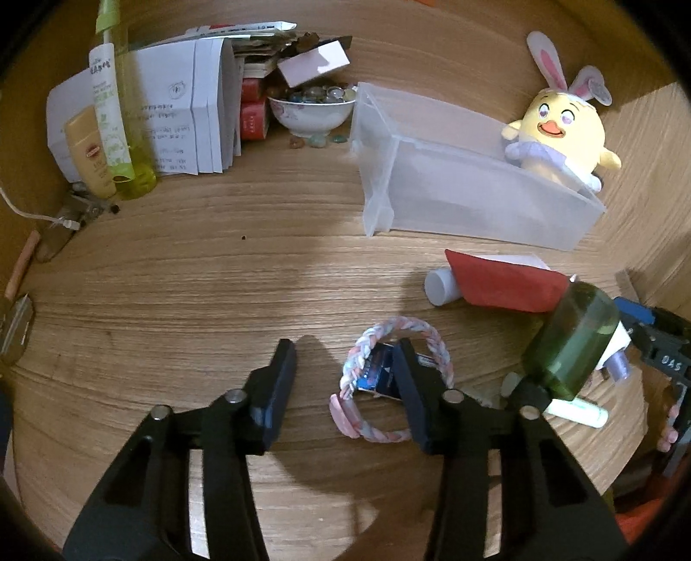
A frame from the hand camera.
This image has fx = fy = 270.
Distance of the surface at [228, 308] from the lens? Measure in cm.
13.9
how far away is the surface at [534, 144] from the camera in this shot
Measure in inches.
10.4
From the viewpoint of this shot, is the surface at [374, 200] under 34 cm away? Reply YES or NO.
YES
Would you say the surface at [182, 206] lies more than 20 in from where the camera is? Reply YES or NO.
NO
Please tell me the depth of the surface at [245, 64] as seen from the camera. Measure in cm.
17.8
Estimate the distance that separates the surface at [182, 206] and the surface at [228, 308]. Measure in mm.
116
